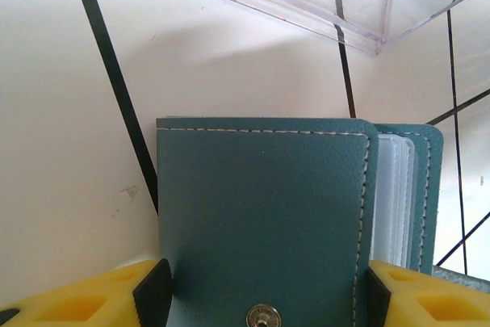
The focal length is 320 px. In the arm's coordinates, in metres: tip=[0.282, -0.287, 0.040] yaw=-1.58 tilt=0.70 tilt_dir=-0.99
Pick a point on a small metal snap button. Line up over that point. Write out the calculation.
Small metal snap button: pixel (262, 320)
Going straight down, the gripper lands at: (261, 274)
Offset right in the image: about -0.004 m
Offset up in the image: about -0.009 m
Image right, in the arm's axes = (cos(yaw), sin(yaw)) = (cos(-1.58), sin(-1.58)) = (-0.009, -1.000)
Image up, in the arm's axes = (-sin(yaw), cos(yaw)) = (1.000, -0.009)
Move = offset right * image right + offset up * image up = -0.004 * (-0.009, -1.000) + (-0.009) * (1.000, -0.009) = (-0.009, 0.004) m
New position = tip + move = (0.282, -0.287) + (-0.009, 0.004) = (0.273, -0.283) m
Length of the move = sqrt((-0.009)^2 + 0.004^2) = 0.010 m
Lined up to begin with (within 0.02 m)? 0.010 < 0.02, so yes
